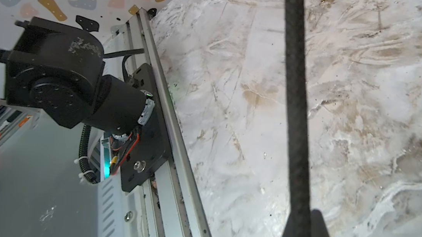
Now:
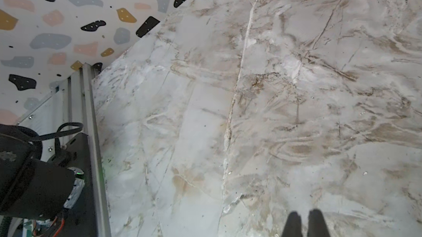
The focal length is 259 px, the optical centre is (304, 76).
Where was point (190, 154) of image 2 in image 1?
[259, 70]
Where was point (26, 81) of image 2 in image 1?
[90, 24]
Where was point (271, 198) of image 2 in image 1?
[357, 100]
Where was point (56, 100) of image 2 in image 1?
[117, 41]
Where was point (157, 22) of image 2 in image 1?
out of view
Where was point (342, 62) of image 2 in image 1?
out of view
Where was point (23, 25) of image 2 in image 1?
out of view
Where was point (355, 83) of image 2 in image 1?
out of view
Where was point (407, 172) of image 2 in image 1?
out of view
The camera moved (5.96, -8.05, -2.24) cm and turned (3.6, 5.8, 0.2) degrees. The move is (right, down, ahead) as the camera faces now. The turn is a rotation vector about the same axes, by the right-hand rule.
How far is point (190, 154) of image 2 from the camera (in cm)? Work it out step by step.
In image 1: (259, 70)
Lens distortion: small, but non-square pixels can throw off triangulation
Depth by eye ~ 33.4 cm
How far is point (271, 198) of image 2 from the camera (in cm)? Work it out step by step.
In image 1: (357, 100)
Lens distortion: small, but non-square pixels can throw off triangulation
Depth by eye ~ 26.6 cm
